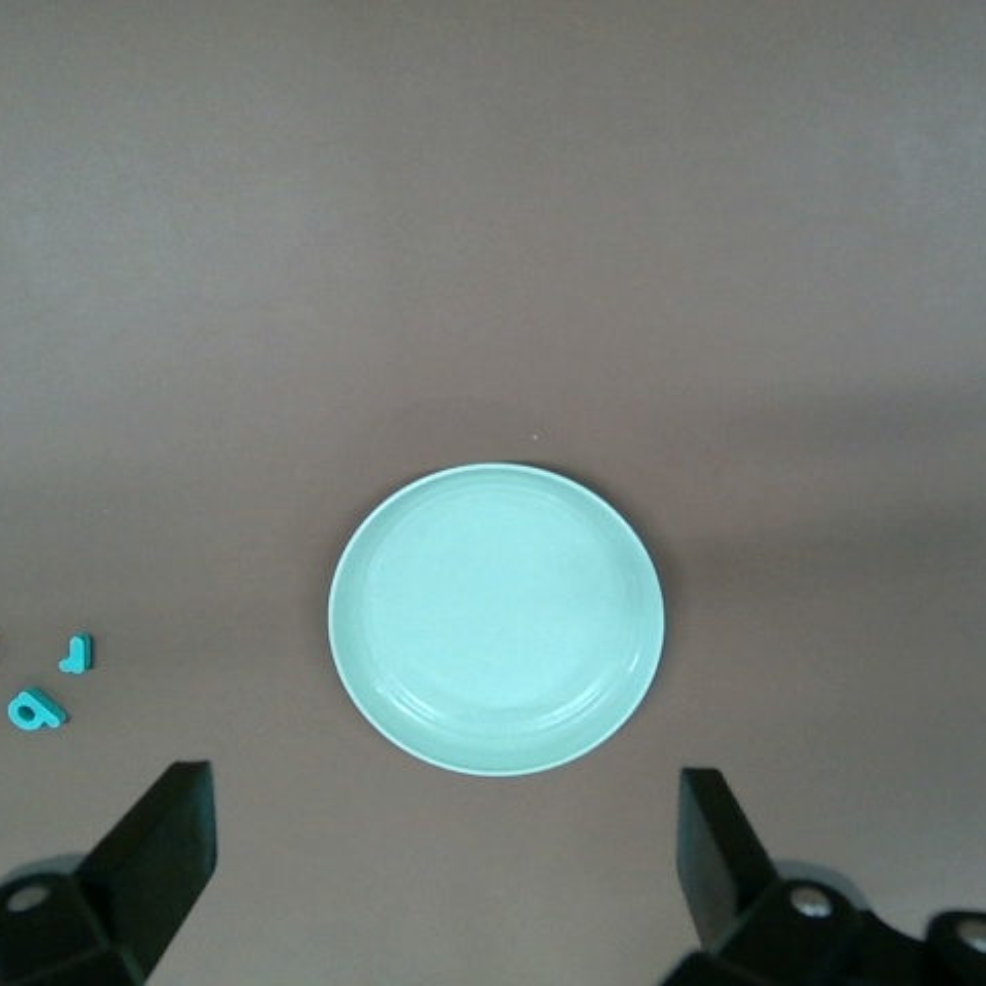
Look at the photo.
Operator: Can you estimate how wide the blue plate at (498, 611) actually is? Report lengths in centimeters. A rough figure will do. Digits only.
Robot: 20
